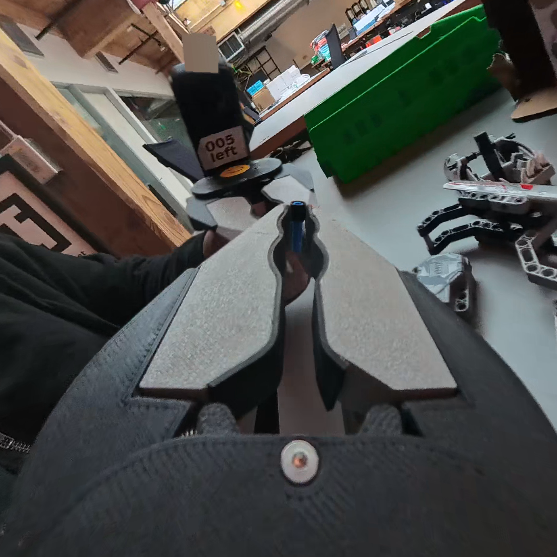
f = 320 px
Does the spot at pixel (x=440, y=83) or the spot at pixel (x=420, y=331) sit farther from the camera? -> the spot at pixel (x=440, y=83)
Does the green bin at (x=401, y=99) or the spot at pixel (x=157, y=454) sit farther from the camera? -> the green bin at (x=401, y=99)
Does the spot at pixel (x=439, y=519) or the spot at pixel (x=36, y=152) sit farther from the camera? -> the spot at pixel (x=36, y=152)
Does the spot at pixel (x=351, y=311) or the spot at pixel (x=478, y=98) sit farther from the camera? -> the spot at pixel (x=478, y=98)
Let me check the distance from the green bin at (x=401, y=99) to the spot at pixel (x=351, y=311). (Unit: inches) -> 17.4 inches
